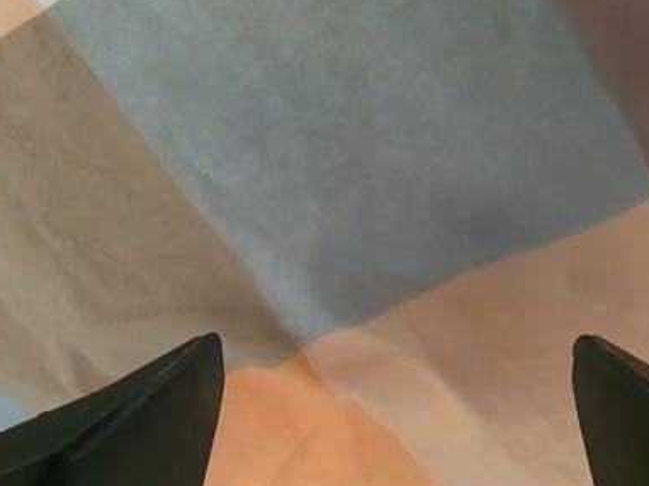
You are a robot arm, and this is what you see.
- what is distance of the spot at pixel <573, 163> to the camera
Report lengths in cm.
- ~15.2cm
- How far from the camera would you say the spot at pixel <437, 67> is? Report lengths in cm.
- ~15.0cm
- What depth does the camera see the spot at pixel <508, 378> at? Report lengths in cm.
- ~18.5cm
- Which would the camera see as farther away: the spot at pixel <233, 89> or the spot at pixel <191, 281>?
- The spot at pixel <191, 281>
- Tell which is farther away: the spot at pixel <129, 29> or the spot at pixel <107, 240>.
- The spot at pixel <107, 240>
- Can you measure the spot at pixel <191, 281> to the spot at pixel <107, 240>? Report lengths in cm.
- ~2.6cm
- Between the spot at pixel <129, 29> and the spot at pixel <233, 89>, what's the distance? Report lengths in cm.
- ~2.8cm
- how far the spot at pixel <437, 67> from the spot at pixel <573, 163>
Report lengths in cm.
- ~3.9cm
